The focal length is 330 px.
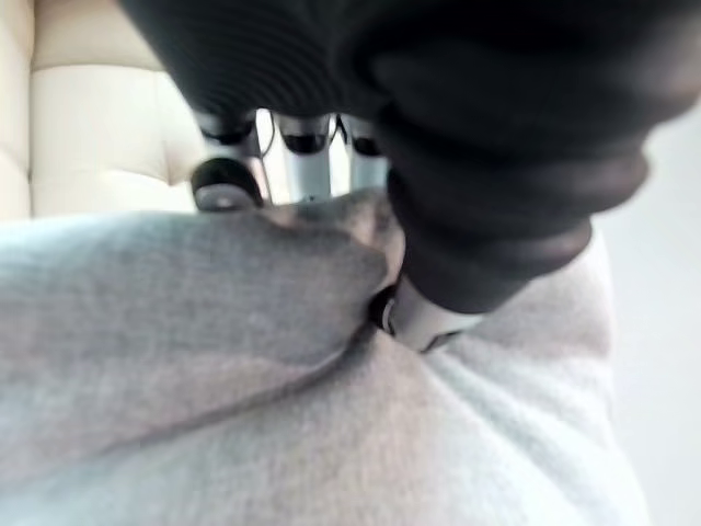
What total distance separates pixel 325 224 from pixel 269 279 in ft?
0.075

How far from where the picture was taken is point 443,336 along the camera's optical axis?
102mm

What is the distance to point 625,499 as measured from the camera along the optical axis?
0.341 feet

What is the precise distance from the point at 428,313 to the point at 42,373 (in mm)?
96

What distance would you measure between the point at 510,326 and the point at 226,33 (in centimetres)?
11.4

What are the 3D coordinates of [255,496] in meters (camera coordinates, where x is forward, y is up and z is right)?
(0.082, -0.055, -0.025)

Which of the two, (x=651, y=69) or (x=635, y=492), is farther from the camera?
(x=635, y=492)

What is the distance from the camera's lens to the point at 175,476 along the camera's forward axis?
0.266 feet

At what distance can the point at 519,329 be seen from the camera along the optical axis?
11.7 centimetres

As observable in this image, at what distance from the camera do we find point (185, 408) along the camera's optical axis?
0.288ft

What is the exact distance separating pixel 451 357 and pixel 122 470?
98 mm

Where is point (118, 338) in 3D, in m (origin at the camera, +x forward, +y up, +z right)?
(0.083, -0.016, -0.060)

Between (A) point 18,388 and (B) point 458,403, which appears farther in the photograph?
(B) point 458,403

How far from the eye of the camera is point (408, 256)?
3.12 inches

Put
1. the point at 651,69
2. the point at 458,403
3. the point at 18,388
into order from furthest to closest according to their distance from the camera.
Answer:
the point at 458,403 → the point at 18,388 → the point at 651,69

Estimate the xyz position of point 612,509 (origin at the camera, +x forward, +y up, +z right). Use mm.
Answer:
(101, -73, 79)

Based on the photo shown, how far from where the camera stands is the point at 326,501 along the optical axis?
8.4cm

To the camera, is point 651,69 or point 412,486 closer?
point 651,69

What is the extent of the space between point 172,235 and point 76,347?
1.38 inches

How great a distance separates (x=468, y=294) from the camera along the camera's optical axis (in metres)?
0.077

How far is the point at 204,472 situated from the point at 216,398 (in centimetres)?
1.7

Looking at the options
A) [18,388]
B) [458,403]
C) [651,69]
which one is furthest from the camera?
[458,403]

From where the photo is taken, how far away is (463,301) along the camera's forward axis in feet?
0.264
